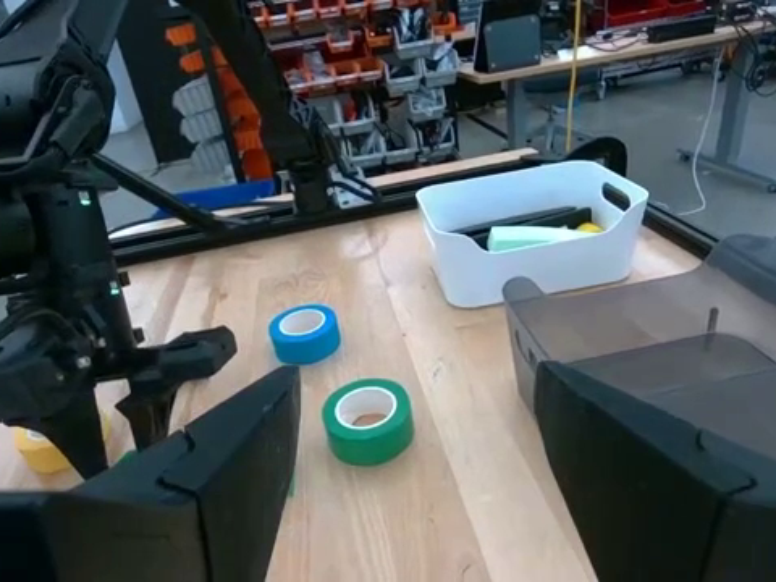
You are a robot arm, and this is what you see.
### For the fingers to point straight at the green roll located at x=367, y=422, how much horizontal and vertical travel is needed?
0.4 in to the left; 5.9 in down

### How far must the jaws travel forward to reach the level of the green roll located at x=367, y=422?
approx. 8.1 in

